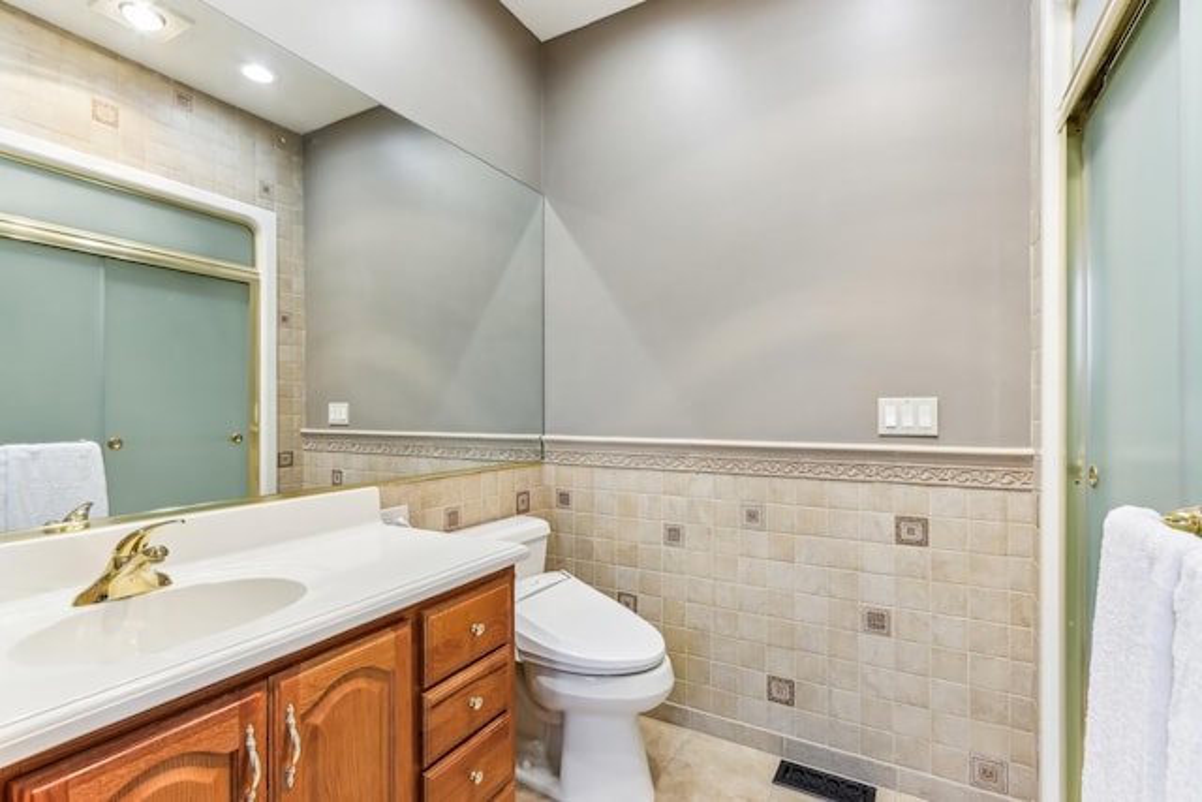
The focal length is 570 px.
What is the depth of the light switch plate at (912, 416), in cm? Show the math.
Edge pixels: (877, 416), (939, 416)
True size ≈ 17.8 cm
Size in pixels = 939 - 877 = 62 px
Depth = focal length · true size / size in pixels = 570 · 17.8 / 62 = 163.6 cm
